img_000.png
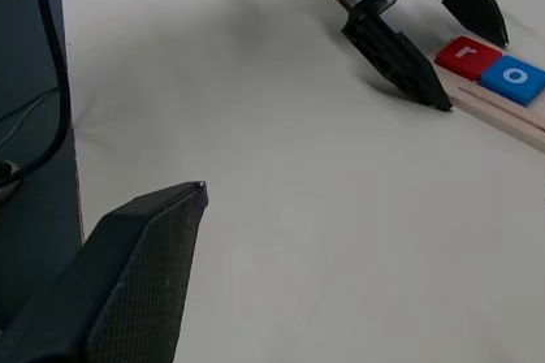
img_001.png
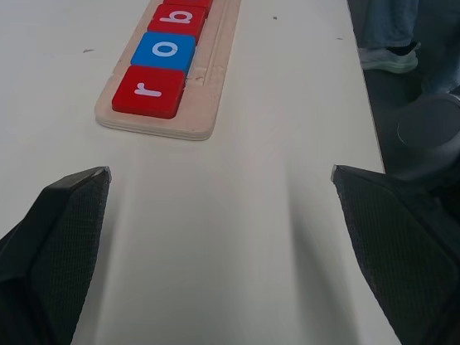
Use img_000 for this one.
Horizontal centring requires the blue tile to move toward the left.
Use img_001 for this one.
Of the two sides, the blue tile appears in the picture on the left.
